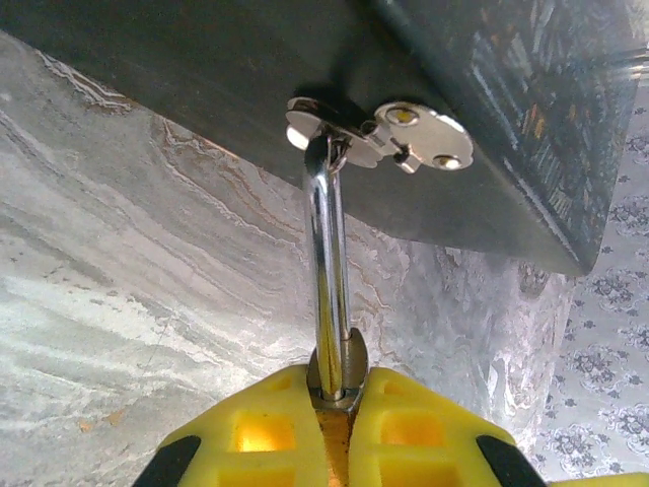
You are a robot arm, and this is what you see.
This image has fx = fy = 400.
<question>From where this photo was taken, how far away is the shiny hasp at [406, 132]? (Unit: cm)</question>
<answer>6.4 cm</answer>
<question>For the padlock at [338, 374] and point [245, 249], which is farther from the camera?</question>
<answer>Point [245, 249]</answer>
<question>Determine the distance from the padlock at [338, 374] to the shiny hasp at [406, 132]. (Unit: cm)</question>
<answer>4.6 cm</answer>
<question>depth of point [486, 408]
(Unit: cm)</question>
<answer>34.1 cm</answer>
